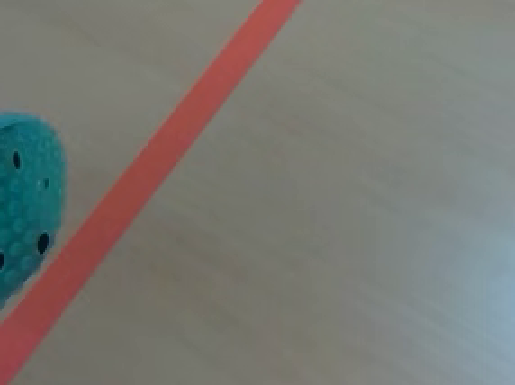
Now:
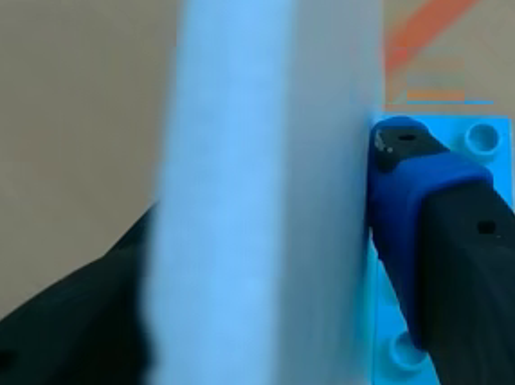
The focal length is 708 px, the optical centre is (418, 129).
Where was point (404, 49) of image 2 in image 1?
out of view
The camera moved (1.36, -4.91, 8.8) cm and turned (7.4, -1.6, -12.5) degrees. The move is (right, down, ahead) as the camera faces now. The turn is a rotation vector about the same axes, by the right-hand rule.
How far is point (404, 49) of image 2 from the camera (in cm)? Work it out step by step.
In image 1: out of view, so can't triangulate
Depth ≈ 38.2 cm
